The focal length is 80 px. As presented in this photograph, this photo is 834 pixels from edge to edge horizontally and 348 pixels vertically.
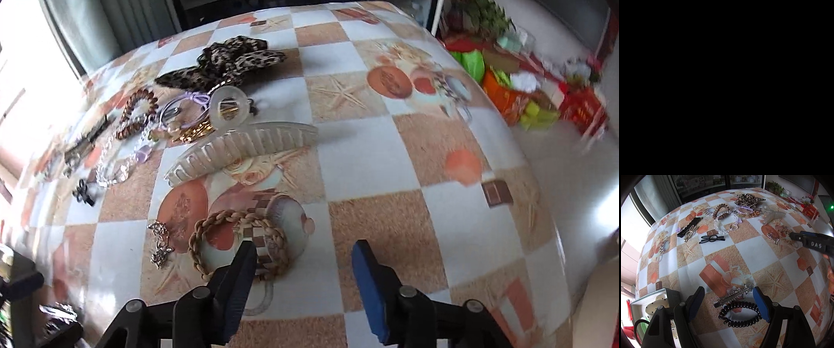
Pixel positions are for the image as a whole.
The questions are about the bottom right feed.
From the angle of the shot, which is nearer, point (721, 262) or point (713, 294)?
point (713, 294)

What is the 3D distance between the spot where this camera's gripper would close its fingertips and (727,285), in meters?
0.005

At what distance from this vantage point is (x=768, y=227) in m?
0.170

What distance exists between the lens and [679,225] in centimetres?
20.8

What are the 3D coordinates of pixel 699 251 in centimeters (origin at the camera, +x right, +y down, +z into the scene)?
(-5.7, -2.9, 15.7)

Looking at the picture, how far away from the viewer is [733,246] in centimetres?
15.5

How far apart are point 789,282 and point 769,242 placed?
0.295 ft

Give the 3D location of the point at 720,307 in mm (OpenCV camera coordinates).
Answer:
(-12, 64, 115)

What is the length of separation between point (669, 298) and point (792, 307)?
205 mm

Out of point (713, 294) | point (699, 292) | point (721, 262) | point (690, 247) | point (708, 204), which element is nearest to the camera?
point (699, 292)

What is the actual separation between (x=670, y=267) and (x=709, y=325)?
0.459ft

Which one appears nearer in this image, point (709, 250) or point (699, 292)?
point (699, 292)

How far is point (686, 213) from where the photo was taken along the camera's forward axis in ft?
0.765

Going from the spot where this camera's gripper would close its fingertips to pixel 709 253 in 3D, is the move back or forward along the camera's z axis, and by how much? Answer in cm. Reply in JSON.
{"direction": "forward", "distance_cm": 2.2}

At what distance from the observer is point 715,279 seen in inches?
5.24

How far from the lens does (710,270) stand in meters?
0.140

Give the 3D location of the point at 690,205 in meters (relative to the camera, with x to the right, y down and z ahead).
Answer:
(-0.167, -0.267, 0.264)

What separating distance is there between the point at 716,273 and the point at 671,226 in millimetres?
245

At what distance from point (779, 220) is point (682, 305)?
11.28 inches

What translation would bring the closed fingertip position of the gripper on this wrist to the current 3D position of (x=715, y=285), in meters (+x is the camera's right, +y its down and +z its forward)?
(-0.020, -0.004, -0.001)

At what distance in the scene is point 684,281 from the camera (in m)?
0.135

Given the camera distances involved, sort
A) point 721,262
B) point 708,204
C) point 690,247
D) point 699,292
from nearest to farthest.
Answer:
point 699,292 < point 721,262 < point 690,247 < point 708,204

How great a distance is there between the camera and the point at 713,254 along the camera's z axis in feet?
0.496

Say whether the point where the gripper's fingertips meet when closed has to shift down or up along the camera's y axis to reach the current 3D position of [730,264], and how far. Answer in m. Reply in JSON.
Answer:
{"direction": "up", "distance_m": 0.037}

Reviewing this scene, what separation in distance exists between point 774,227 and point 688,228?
0.744ft

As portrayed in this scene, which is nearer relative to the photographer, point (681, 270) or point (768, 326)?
point (768, 326)

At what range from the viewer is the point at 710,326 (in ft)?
0.338
